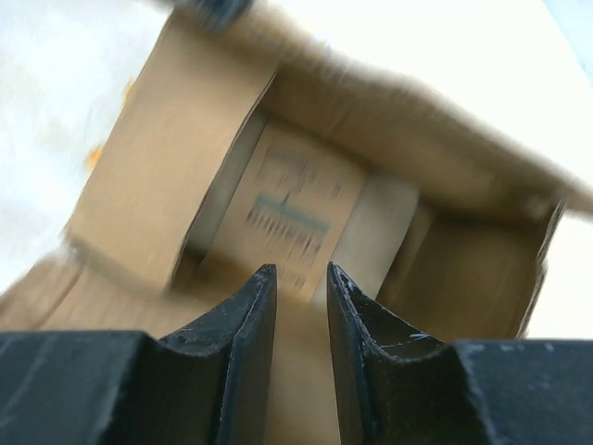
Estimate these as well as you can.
How far is the spot at pixel <455, 240> from where the picture was taken? Answer: 245 millimeters.
How far is the spot at pixel <531, 268> from where the picture was taken? Answer: 179 millimeters.
How far is the spot at pixel <425, 277> from where the picture was taken? Answer: 256 millimeters.
How far is the spot at pixel <247, 284> from where the picture was taken? Answer: 119 millimeters.
How far is the spot at pixel <156, 20> from where the picture was taken? Answer: 308 millimeters.
How far is the spot at pixel <263, 235> from where the picture was taken? Answer: 250 millimeters.
distance from camera to the spot at pixel <561, 417>? Answer: 30 millimeters.
distance the spot at pixel <263, 235> and the spot at pixel <531, 268> Answer: 158 millimeters.
